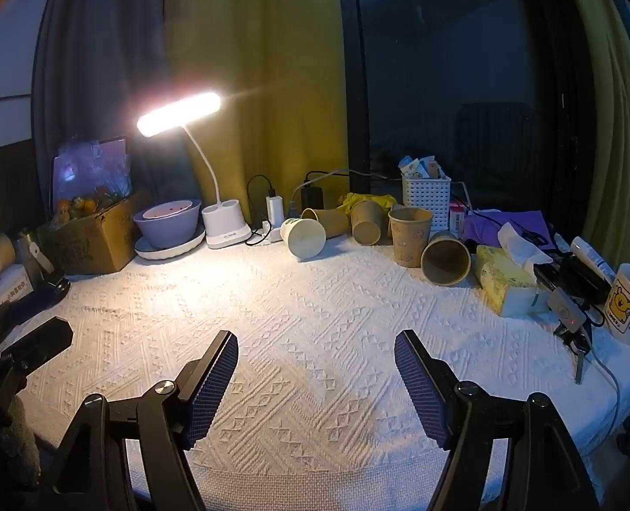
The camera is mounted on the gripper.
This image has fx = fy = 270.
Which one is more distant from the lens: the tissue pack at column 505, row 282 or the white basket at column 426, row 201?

In this photo, of the tissue pack at column 505, row 282 and the white basket at column 426, row 201, the more distant one is the white basket.

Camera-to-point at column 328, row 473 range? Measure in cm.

In this image, the depth of the point at column 328, row 473 is roughly 17.0 cm.

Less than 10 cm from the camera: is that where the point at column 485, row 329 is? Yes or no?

no

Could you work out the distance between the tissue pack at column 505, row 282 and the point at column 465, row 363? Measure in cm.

The distance of the tissue pack at column 505, row 282 from the point at column 465, row 363 is about 13.3 cm.

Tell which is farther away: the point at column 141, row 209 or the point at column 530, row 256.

When the point at column 141, row 209 and the point at column 530, row 256 are compared by camera distance, the farther is the point at column 141, row 209.

